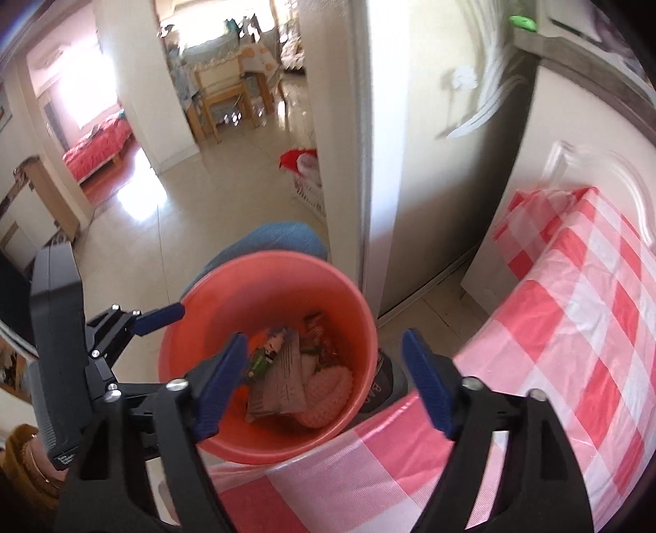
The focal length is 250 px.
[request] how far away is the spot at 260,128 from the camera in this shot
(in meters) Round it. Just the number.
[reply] 1.87
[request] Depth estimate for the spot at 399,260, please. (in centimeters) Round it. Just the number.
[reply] 55
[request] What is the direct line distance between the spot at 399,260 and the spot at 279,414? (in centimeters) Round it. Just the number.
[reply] 41
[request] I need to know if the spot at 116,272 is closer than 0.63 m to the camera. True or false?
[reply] False
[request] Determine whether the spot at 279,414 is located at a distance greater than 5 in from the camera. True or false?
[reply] True
